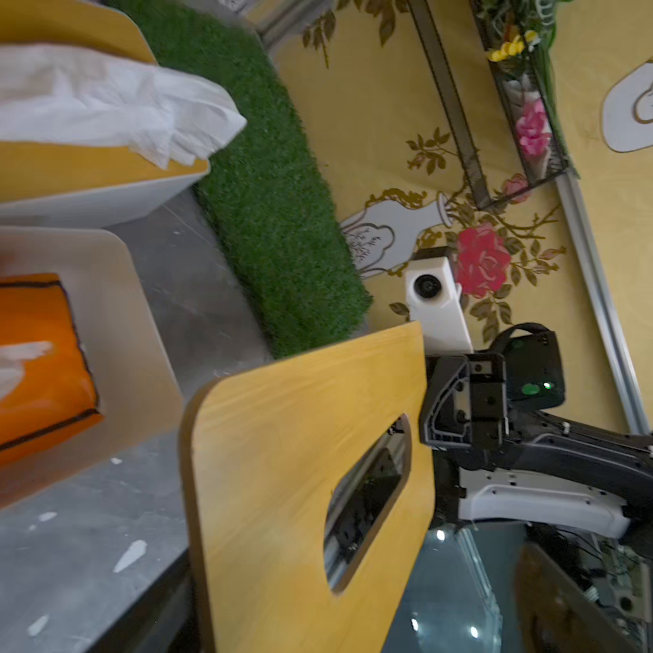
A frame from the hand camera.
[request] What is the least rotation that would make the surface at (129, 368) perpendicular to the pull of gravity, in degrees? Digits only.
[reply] 46
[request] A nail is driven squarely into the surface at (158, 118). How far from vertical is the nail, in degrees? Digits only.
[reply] 72
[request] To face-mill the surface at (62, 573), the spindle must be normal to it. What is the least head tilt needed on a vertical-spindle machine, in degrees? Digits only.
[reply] 0
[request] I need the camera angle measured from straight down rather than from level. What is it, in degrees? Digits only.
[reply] 59
